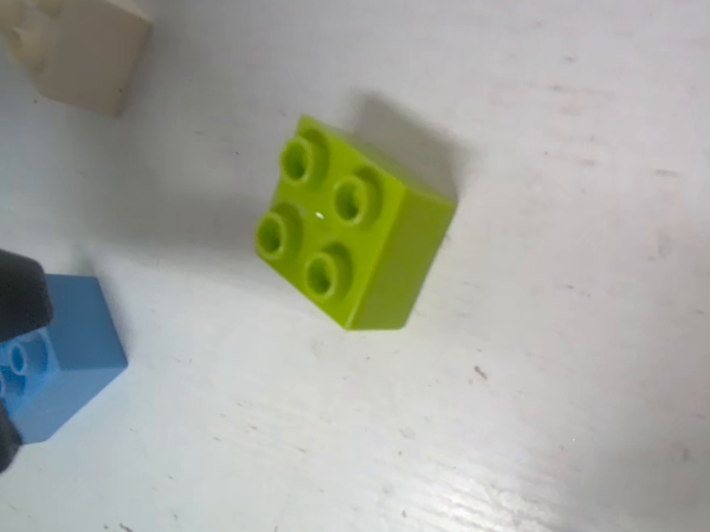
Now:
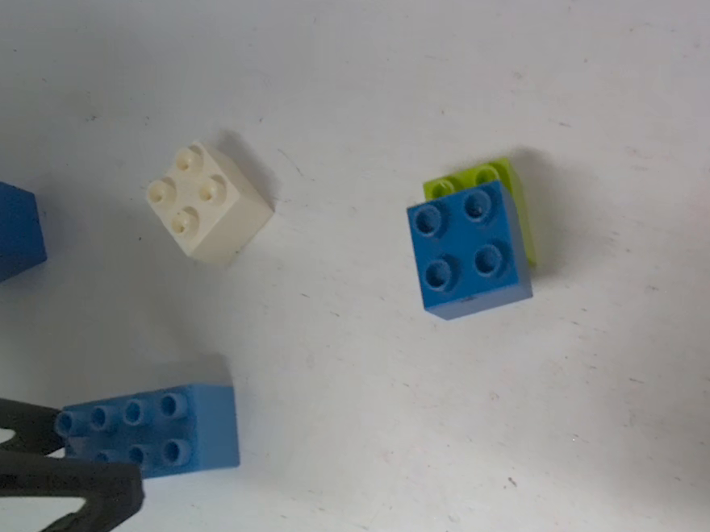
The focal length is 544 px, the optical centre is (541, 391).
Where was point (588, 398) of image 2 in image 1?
[588, 218]
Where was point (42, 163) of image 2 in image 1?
out of view
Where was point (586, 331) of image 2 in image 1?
[577, 98]
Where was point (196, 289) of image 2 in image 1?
[92, 154]
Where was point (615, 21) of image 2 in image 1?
out of view
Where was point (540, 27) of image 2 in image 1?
out of view
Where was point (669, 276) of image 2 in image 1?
out of view
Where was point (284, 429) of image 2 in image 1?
[201, 324]
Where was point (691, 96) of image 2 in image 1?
out of view
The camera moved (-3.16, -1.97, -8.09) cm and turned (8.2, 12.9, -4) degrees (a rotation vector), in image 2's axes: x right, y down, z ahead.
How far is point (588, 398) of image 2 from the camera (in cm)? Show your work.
Same point in image 1: (588, 218)
Lens distortion: small, but non-square pixels can throw off triangulation
Estimated depth ≈ 19.7 cm
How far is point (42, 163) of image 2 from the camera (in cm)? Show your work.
Same point in image 1: out of view, so can't triangulate
Estimated depth ≈ 24.8 cm
